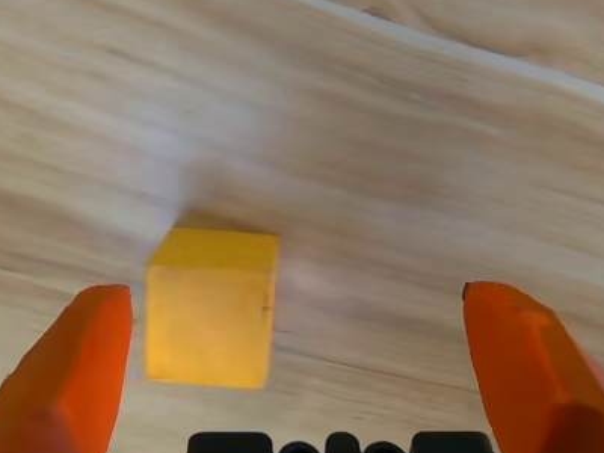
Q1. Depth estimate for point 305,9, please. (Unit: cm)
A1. 19.2 cm

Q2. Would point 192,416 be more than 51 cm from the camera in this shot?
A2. no

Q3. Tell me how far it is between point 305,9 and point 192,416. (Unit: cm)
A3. 15.6 cm

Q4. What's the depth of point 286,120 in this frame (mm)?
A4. 201 mm

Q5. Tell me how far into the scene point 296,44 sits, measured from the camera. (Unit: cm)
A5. 19.5 cm

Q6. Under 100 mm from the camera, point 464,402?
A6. no

